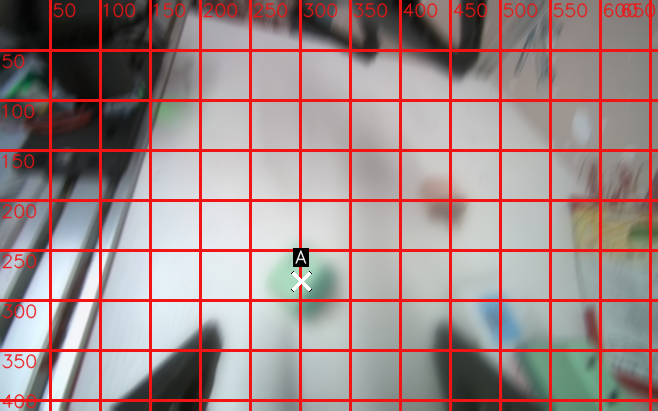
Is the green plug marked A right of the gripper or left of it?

left

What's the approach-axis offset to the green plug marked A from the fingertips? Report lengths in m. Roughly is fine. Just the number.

0.07

